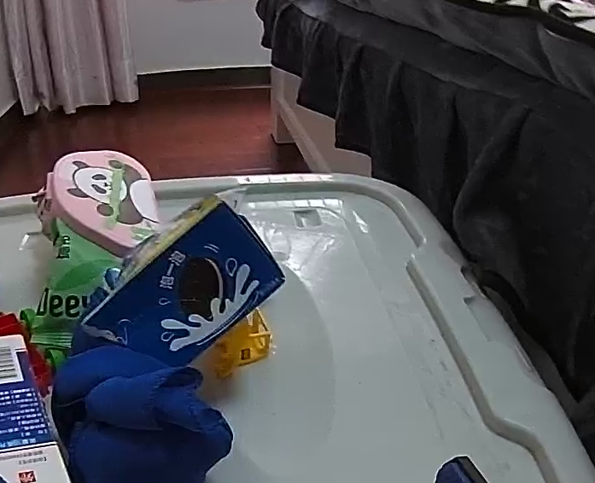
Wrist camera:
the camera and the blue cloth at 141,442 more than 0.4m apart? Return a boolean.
false
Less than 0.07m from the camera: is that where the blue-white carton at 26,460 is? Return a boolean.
false
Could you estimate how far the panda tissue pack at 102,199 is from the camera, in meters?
0.308m
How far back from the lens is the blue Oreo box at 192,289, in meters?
0.228m
